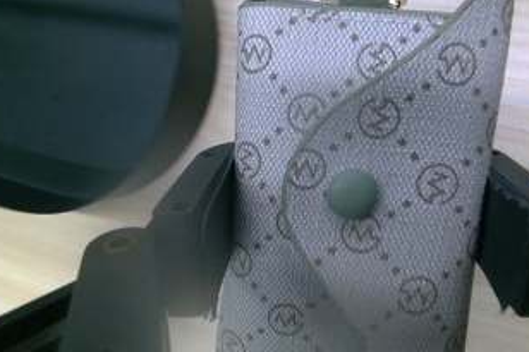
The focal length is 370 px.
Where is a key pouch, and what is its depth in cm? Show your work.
Position in the image: (370, 83)
Edges: (236, 158), (485, 174)
Span in the image = √((485 − 236)² + (174 − 158)²) = 250 px
True span ≈ 4.7 cm
Distance from the camera = focal length × true span / span in the image = 370 × 4.7 / 250 = 7.0 cm
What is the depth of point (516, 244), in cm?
6.8
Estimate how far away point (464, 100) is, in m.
0.064
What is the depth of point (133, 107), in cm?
18.0
